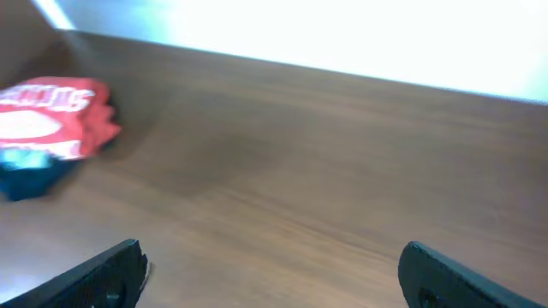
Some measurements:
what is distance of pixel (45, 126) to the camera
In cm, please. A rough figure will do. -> Approximately 53 cm.
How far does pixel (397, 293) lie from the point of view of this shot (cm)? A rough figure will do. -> 40 cm.
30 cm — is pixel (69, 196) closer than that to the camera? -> nope
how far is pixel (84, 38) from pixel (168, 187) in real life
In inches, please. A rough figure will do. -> About 28 in, straight-line.
